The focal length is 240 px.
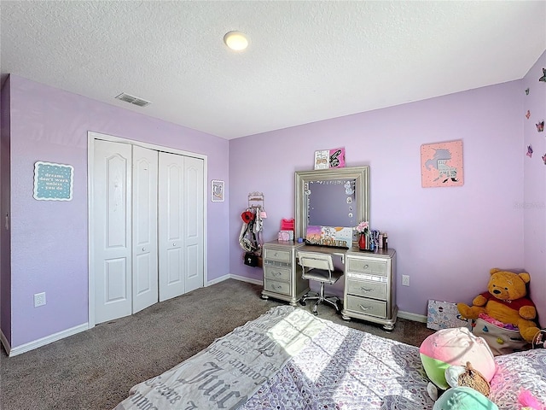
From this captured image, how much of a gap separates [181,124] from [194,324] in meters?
2.70

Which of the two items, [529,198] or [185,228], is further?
[185,228]

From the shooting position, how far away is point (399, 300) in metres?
2.83

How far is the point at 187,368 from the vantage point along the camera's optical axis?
1198 millimetres

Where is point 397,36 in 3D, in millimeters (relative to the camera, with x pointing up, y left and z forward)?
(1157, -858, 1629)

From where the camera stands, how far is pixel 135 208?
2.99m

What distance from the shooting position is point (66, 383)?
5.90 feet

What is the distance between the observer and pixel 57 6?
4.56 feet

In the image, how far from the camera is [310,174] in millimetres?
3365

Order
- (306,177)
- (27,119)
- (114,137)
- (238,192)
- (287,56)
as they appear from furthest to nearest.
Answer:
(238,192)
(306,177)
(114,137)
(27,119)
(287,56)

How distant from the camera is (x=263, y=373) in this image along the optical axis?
1166 millimetres

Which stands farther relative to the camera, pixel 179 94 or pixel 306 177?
pixel 306 177

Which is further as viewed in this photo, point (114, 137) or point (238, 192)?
point (238, 192)

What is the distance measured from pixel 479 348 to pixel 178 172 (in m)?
3.56

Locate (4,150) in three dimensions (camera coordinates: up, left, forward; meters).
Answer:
(0.51, 2.53, 2.23)

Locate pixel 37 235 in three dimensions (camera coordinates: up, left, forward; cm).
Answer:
(-29, 224, 225)

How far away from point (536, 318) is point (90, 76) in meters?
4.32

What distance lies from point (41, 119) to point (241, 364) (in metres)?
2.84

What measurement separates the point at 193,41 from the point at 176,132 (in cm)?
198

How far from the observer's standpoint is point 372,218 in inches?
117

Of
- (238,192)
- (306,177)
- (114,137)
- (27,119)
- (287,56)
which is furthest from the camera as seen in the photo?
(238,192)

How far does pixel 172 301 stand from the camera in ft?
10.9

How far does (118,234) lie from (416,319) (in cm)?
363
